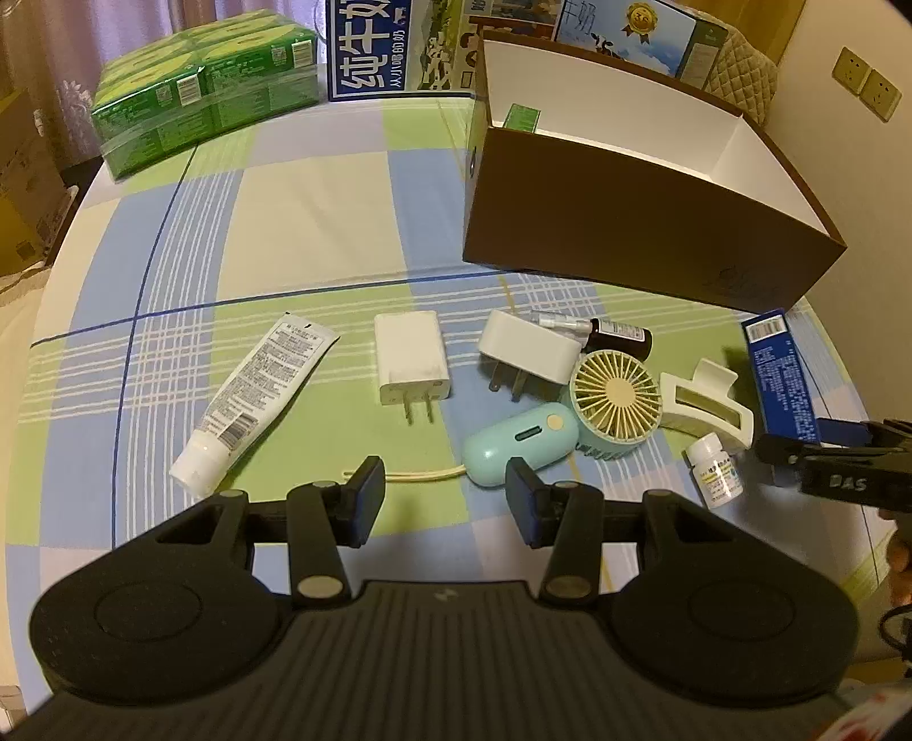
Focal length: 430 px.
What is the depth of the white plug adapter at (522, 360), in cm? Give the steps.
Physical span ≈ 5.6 cm
Opposite edges: (479, 343), (569, 379)
Apparent span = sqrt((569 - 479)^2 + (379 - 343)^2) = 97 px
Distance = focal length * physical span / apparent span = 430 * 5.6 / 97 = 24.8 cm
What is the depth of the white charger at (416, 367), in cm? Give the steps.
Physical span ≈ 4.0 cm
Opposite edges: (377, 370), (447, 365)
Apparent span = sqrt((447 - 377)^2 + (370 - 365)^2) = 70 px
Distance = focal length * physical span / apparent span = 430 * 4.0 / 70 = 24.6 cm
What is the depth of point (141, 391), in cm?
23.7
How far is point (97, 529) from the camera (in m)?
0.184
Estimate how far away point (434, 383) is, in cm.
24.4
